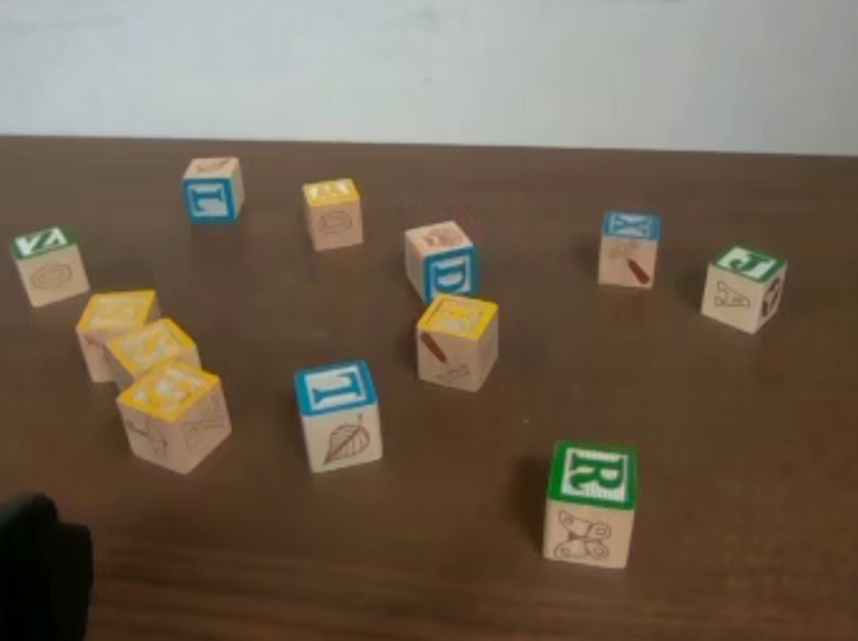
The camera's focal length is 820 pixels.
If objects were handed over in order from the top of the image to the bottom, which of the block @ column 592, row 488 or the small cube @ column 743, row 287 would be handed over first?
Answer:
The small cube
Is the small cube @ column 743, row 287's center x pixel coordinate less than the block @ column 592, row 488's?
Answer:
No
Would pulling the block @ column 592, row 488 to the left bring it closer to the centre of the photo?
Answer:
Yes
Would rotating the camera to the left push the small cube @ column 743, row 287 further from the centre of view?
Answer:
Yes
